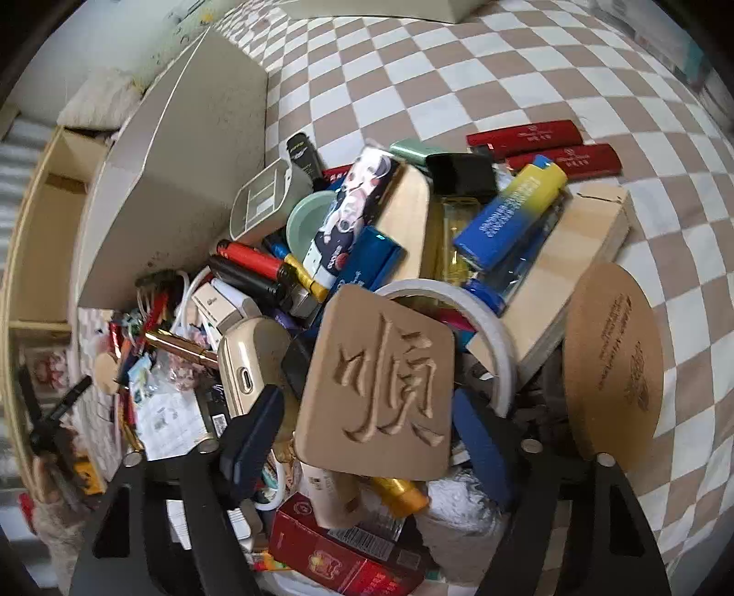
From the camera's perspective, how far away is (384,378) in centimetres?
11.1

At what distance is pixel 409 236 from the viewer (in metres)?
0.137

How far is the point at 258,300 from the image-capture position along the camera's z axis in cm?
17.9

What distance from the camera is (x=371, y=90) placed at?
0.609ft

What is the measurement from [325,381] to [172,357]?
0.175m

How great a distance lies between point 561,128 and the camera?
0.119 m

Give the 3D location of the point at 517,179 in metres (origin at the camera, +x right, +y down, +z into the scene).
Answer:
(0.077, -0.070, 0.120)

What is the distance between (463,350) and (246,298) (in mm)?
133

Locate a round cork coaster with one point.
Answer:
(615, 367)

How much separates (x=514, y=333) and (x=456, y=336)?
0.099 feet

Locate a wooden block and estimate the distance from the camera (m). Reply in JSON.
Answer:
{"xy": [574, 266], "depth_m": 0.103}

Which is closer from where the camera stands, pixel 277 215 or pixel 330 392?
pixel 330 392

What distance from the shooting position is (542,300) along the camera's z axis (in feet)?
0.360

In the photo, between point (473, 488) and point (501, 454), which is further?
point (473, 488)

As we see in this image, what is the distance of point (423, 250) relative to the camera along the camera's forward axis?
136 millimetres

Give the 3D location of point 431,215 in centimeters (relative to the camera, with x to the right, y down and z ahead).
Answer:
(3.2, -5.1, 13.7)

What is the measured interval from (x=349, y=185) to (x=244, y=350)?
0.339 feet

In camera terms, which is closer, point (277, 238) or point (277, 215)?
point (277, 215)

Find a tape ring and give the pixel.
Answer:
(486, 321)

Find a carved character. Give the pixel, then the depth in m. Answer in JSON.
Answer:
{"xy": [381, 385], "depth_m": 0.109}

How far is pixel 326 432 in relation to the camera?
9.6 cm
